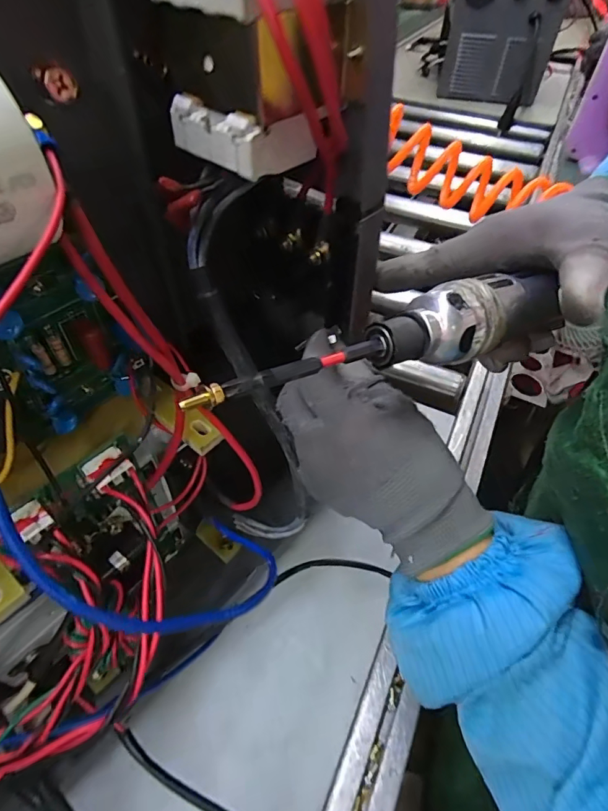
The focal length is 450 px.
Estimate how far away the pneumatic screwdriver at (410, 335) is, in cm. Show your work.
Opposite edges: (180, 402), (558, 294)
Physical span across the line of sight ≈ 18.7 cm
Span in pixels = √((558 - 180)² + (402 - 294)²) = 393 px
Depth = focal length · physical span / span in pixels = 450 · 18.7 / 393 = 21.4 cm
